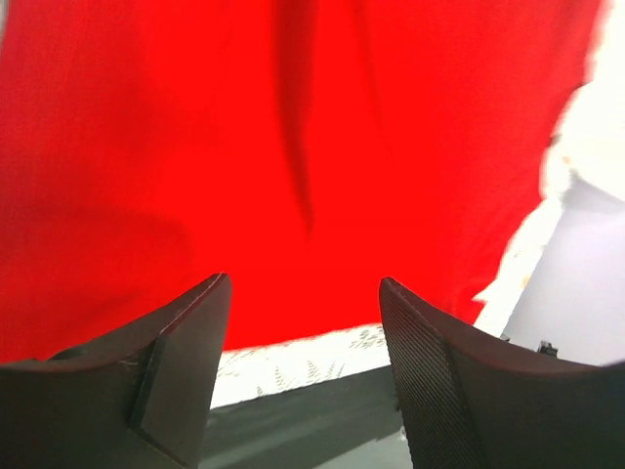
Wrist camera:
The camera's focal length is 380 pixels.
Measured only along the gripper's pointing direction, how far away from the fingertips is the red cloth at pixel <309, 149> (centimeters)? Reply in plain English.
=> Along the tool axis, the red cloth at pixel <309, 149> sits beyond the tool tip by 12.1 centimeters.
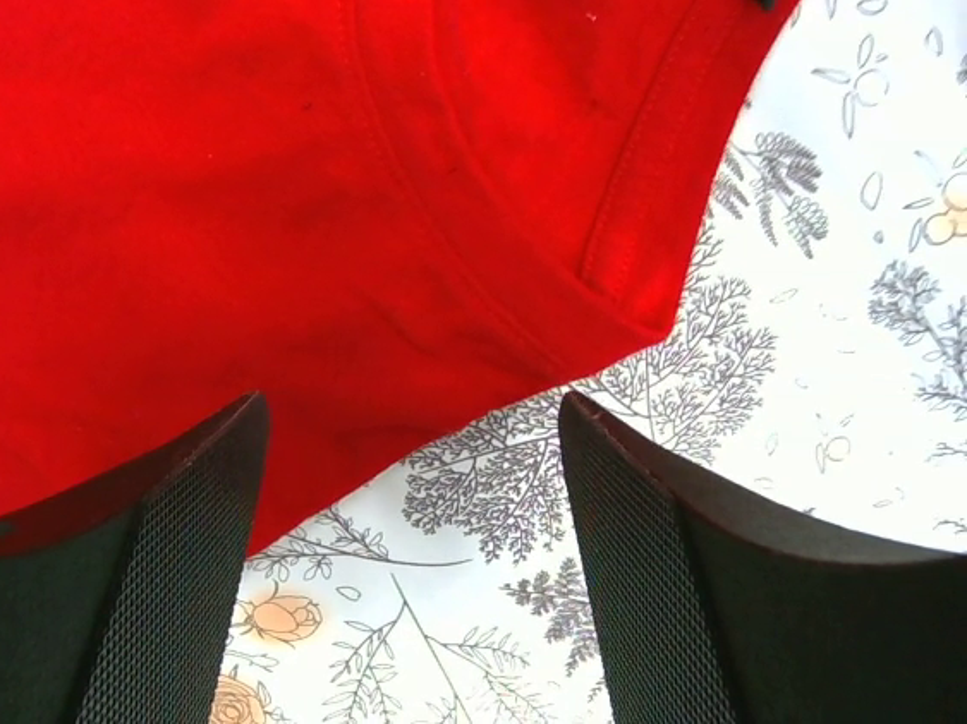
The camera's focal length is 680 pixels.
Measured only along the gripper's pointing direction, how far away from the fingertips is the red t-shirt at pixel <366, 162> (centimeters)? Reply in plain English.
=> Along the tool axis, the red t-shirt at pixel <366, 162> sits beyond the tool tip by 4.2 centimeters.
